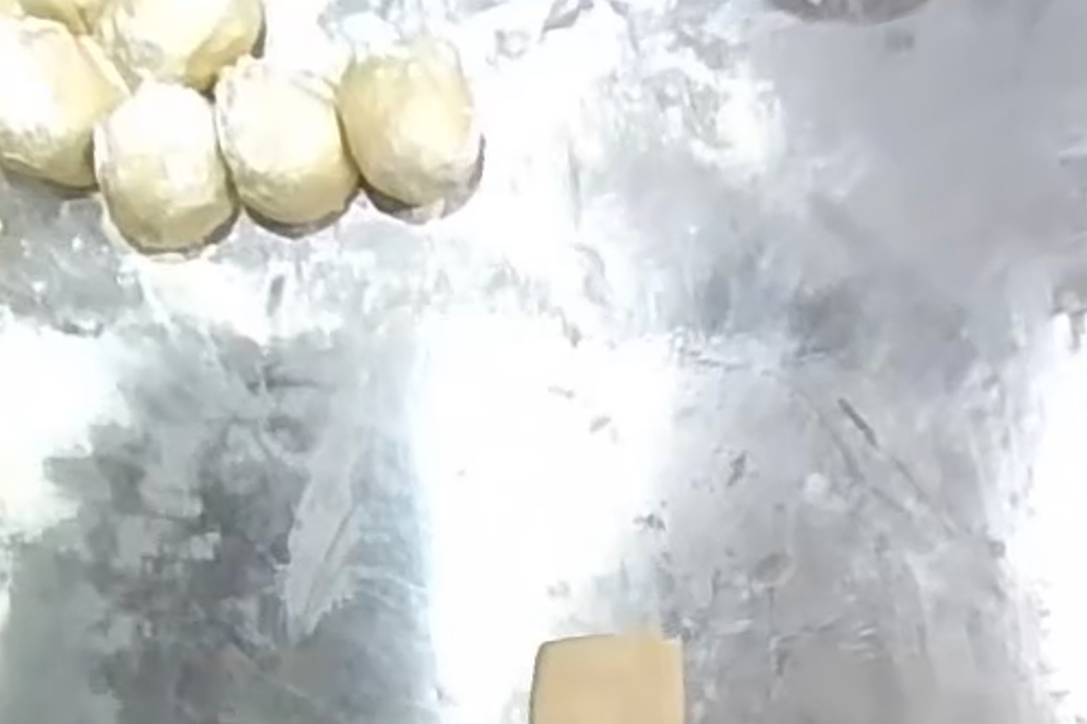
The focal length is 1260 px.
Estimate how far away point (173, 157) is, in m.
0.45
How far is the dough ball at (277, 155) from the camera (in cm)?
47.6
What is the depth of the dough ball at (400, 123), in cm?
47.5
